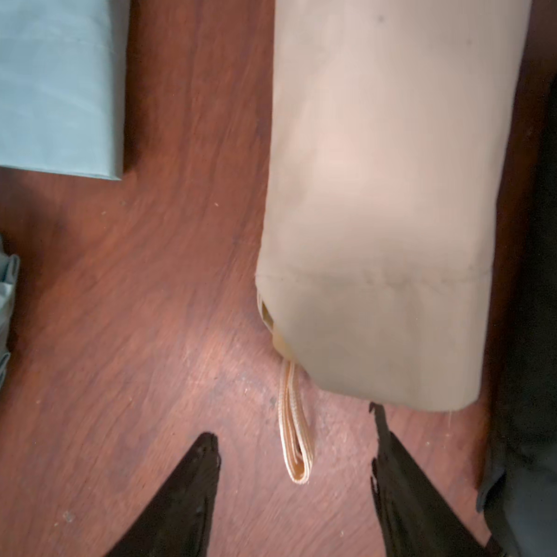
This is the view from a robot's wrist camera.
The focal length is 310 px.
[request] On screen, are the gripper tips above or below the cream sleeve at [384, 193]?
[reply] below
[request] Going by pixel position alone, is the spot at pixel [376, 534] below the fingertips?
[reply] yes
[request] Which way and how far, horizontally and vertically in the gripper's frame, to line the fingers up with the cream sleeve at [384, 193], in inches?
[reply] 0.8 inches to the right / 2.7 inches up
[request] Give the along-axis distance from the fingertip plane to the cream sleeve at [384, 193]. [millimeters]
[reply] 21 millimeters
